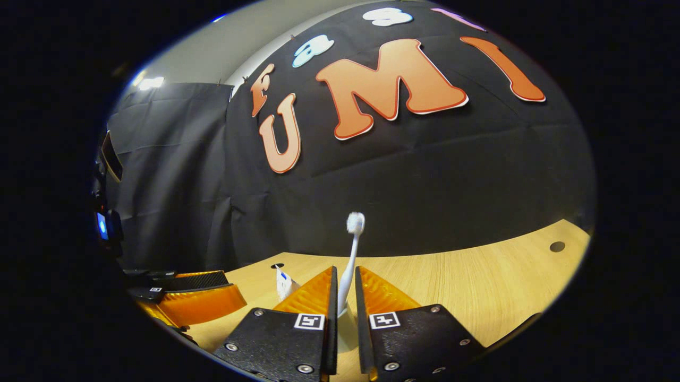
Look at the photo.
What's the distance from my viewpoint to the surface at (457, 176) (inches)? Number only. 12.2
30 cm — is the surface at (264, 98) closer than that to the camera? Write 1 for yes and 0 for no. 0
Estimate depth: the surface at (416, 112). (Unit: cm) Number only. 31.6
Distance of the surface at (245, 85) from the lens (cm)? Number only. 72.9
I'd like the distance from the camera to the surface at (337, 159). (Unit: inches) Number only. 18.3
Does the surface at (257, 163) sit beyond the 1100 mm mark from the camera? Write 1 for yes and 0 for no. 0
